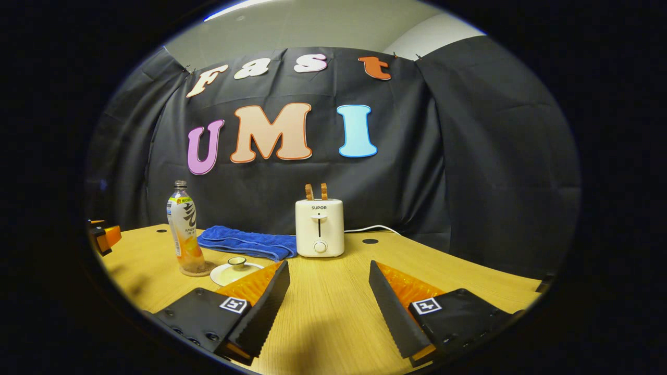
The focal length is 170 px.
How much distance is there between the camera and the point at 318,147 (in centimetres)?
73.7

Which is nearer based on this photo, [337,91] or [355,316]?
[355,316]

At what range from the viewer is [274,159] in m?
0.719

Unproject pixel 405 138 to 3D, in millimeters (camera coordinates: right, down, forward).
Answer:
(340, -279, 691)

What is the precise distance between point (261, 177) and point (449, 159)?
895 mm

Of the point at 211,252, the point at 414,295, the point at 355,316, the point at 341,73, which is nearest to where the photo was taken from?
the point at 414,295

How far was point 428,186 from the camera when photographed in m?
0.684

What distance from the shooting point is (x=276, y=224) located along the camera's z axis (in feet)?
2.434

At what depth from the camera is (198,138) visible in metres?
0.684

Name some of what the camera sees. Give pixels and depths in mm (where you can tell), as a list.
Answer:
- bottle (183, 229)
- teacup (235, 269)
- wooden table (333, 323)
- coaster (206, 271): 246 mm
- white toaster (319, 226): 416 mm

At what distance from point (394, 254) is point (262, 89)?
1.046m

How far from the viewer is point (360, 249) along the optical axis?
1.599 ft

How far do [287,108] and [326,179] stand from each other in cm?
44.6

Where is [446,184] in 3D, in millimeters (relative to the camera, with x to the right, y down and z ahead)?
(557, -38, 676)

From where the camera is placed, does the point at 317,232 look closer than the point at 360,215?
Yes

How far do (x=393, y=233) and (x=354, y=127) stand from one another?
0.570m

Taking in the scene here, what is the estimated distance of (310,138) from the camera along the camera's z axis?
731 mm

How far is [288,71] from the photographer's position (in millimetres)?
728
